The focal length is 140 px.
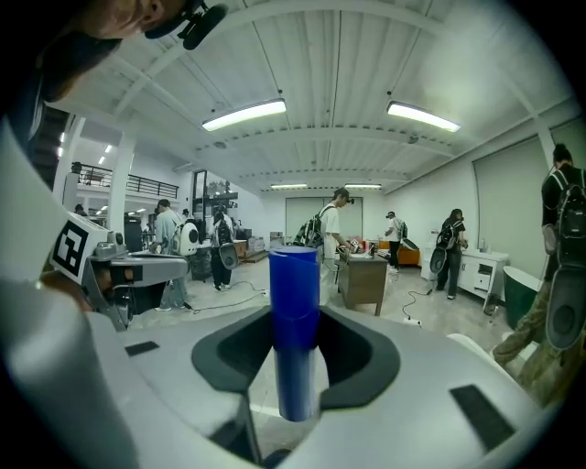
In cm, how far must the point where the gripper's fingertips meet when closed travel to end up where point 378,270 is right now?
177.1

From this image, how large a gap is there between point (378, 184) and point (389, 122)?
2562 mm

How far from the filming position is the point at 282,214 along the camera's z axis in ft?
16.127

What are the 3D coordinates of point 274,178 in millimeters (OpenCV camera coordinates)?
(-672, -1916, 4278)

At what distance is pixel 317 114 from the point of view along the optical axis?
68.56 inches

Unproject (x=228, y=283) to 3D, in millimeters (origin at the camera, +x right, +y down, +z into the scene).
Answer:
(-1312, 920, 2509)

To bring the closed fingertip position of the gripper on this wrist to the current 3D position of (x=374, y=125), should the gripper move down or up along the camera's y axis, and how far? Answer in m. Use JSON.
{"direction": "up", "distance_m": 1.984}

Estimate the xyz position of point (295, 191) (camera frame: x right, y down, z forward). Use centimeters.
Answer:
(1.5, -161.6, 482.0)

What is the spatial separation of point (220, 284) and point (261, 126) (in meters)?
2.992

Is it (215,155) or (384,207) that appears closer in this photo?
(215,155)

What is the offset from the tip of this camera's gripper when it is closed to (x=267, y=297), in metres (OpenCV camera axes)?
(-0.441, 0.946, 2.060)

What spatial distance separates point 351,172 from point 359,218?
1.758 meters

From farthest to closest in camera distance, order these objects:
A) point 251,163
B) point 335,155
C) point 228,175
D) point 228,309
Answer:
1. point 228,175
2. point 251,163
3. point 335,155
4. point 228,309

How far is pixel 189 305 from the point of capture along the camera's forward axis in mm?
1624

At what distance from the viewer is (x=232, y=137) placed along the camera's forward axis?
7.386ft

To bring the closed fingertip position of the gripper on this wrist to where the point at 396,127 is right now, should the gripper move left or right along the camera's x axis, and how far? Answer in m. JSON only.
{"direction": "right", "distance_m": 1.807}

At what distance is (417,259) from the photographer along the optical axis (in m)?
3.415

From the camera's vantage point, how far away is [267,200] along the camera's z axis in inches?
195.05

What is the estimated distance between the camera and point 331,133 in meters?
2.046

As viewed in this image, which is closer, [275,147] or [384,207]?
[275,147]

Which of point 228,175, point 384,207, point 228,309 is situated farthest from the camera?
point 384,207

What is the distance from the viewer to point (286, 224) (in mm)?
5016

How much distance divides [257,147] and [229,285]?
2.983 metres

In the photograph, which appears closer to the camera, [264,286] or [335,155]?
[264,286]

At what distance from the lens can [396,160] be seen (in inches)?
113.23

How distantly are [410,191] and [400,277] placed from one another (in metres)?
2.898

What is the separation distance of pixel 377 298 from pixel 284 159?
359.5 cm
